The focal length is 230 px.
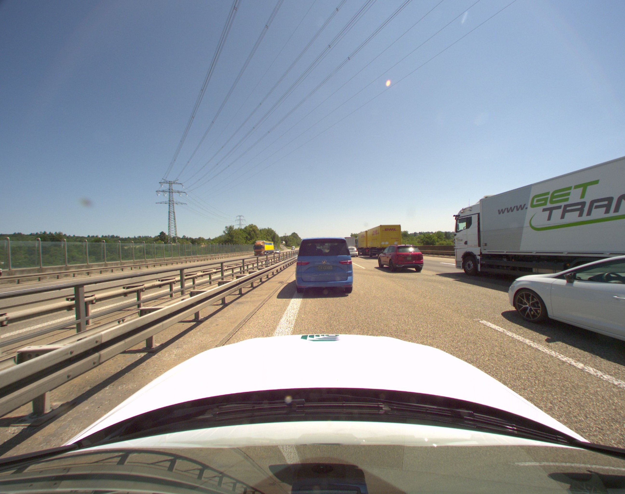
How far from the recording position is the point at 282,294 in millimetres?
7615

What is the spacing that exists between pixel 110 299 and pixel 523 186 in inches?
525

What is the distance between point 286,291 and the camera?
26.7ft

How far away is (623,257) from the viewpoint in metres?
3.38

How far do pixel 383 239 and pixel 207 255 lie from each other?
1531 inches

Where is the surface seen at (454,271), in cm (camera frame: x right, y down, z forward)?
(778, 147, 1320)

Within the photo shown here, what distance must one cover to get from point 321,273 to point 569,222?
25.2 feet

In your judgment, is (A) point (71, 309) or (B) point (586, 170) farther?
(B) point (586, 170)

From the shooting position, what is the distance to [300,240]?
7.32 metres

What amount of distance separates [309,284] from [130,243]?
33.2 m

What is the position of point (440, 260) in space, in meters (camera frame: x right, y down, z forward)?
(11.92, 1.46, 22.62)

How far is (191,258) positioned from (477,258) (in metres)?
45.4

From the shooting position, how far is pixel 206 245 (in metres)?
50.2

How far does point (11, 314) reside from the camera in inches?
141

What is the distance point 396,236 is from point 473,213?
16846 millimetres

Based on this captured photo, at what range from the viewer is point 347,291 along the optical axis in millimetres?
7565

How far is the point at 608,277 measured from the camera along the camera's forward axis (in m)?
3.47

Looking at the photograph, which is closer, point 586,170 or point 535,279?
point 535,279

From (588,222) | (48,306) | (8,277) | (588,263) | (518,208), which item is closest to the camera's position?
(588,263)

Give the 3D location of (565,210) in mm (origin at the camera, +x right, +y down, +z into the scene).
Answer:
(7667, -1051, 7200)

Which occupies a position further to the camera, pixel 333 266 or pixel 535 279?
pixel 333 266

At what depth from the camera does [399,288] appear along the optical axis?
8454 millimetres

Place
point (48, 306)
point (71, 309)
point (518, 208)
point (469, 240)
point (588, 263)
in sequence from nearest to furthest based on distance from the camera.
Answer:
1. point (588, 263)
2. point (48, 306)
3. point (71, 309)
4. point (518, 208)
5. point (469, 240)
